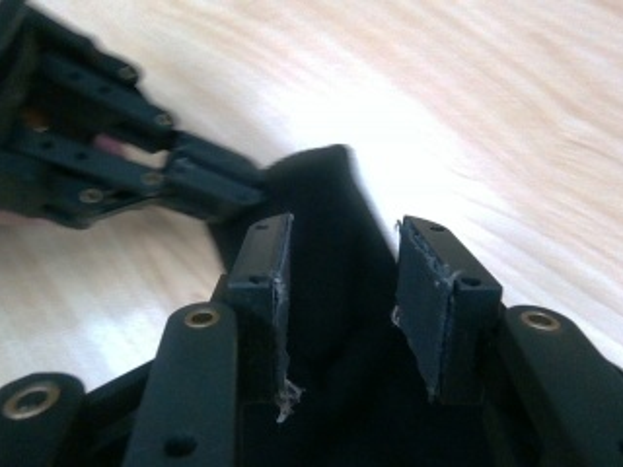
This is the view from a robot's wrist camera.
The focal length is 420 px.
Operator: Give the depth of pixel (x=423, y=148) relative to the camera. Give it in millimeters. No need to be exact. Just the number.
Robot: 209
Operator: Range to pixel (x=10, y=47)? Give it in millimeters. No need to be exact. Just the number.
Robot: 126
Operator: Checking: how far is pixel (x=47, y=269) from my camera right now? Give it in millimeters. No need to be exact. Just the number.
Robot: 202
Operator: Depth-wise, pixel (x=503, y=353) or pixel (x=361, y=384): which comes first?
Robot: pixel (x=503, y=353)
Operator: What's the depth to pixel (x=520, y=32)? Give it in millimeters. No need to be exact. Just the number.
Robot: 233
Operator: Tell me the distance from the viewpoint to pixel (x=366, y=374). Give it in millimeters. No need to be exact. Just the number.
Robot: 169
